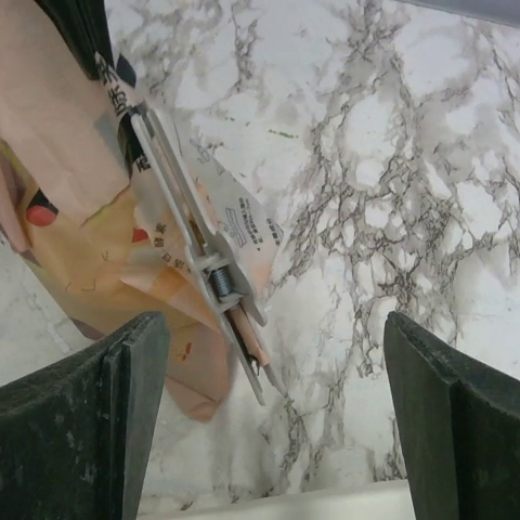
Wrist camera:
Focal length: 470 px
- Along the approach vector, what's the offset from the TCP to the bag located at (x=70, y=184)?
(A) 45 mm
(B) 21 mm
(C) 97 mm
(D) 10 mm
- C
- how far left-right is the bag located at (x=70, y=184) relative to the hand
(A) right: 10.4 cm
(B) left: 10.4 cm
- B
